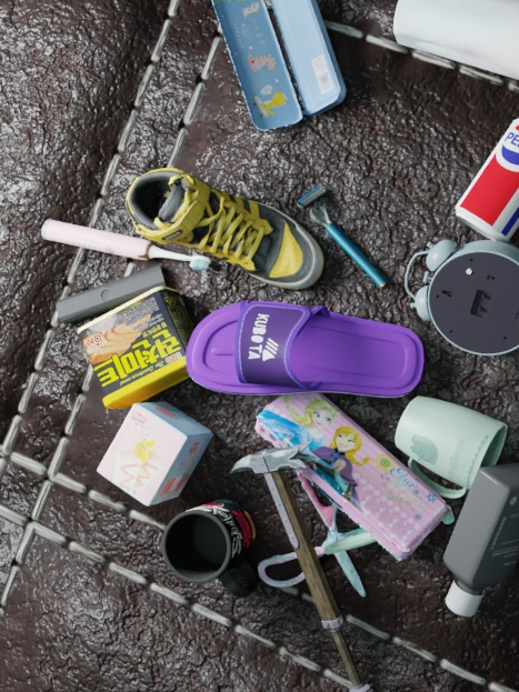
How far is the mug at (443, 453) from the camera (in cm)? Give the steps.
Opposite edges: (398, 420), (497, 462)
Actual size parallel to the image plane ≈ 11.9 cm
Size in pixels = √((497 - 398)² + (462 - 420)²) = 108 px
Focal length ≈ 1020 px
Distance = focal length × actual size / size in pixels = 1020 × 11.9 / 108 = 112.4 cm
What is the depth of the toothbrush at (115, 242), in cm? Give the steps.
Opposite edges: (40, 228), (210, 263)
Actual size parallel to the image plane ≈ 21.3 cm
Size in pixels = √((210 - 40)² + (263 - 228)²) = 174 px
Distance = focal length × actual size / size in pixels = 1020 × 21.3 / 174 = 124.9 cm
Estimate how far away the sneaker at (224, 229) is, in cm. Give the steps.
Opposite edges: (128, 190), (323, 269)
Actual size parallel to the image plane ≈ 24.2 cm
Size in pixels = √((323 - 128)² + (269 - 190)²) = 210 px
Distance = focal length × actual size / size in pixels = 1020 × 24.2 / 210 = 117.5 cm
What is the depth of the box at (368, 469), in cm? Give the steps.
Opposite edges: (272, 400), (427, 536)
Actual size parallel to the image plane ≈ 23.5 cm
Size in pixels = √((427 - 272)² + (536 - 400)²) = 206 px
Distance = focal length × actual size / size in pixels = 1020 × 23.5 / 206 = 116.4 cm
